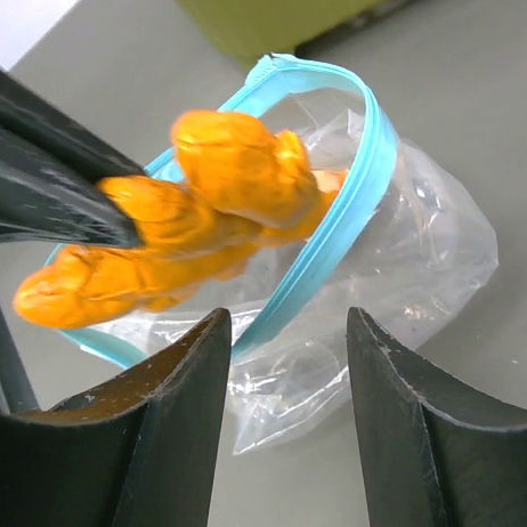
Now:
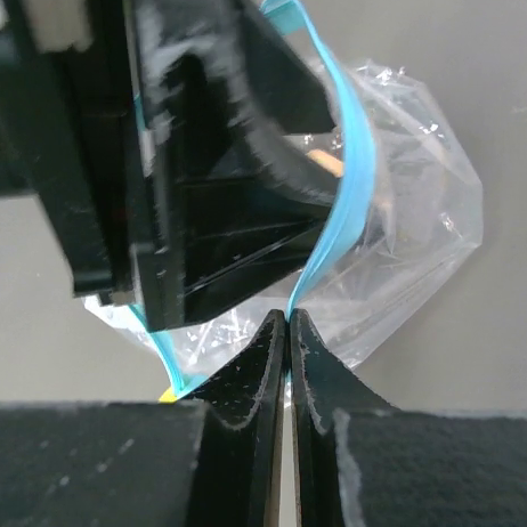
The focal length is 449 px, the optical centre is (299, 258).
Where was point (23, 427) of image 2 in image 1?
on the gripper
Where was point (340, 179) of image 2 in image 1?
moved
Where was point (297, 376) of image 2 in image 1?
on the gripper
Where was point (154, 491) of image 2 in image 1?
on the gripper
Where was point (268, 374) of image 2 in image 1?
on the gripper
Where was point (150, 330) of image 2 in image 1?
moved
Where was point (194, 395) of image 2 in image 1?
on the gripper
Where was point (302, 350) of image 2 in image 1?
on the gripper
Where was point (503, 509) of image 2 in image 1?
on the gripper
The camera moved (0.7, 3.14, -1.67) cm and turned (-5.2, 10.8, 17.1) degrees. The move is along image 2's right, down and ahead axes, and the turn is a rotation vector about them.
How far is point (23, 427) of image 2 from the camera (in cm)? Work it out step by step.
Match in image 1: it moves with the camera, so can't triangulate
Depth by eye ≈ 3.2 cm
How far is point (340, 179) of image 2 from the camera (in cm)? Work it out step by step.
Match in image 1: it moved, so can't triangulate
Depth by eye ≈ 12.9 cm
